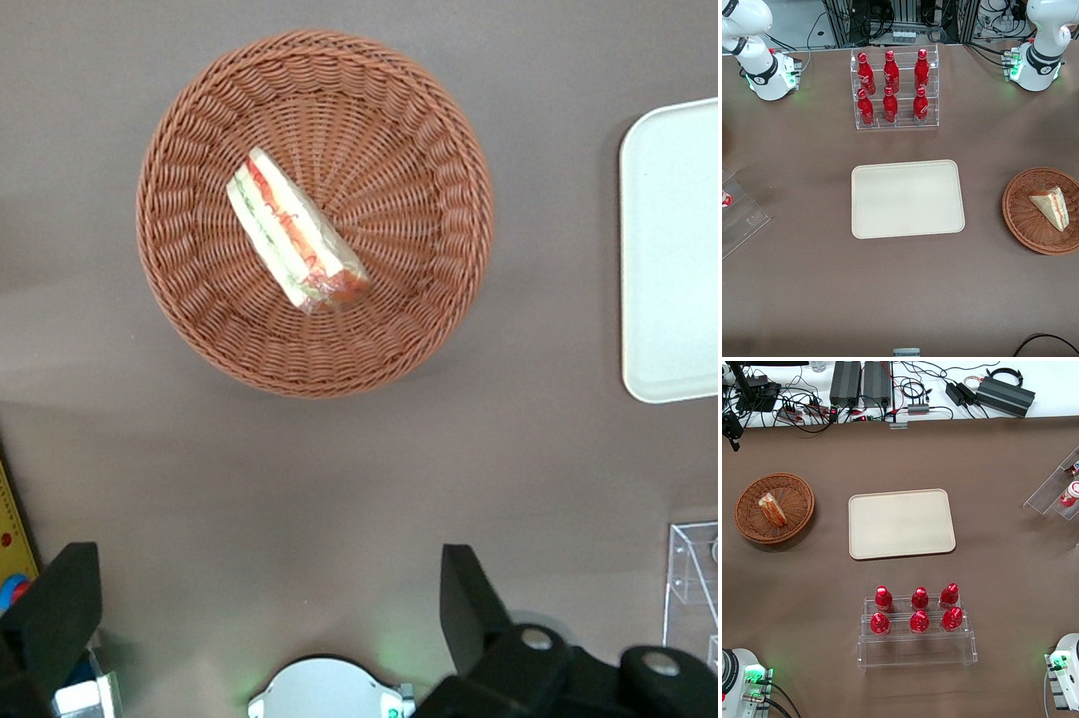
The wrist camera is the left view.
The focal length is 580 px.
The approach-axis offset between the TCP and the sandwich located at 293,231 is 0.29 meters.
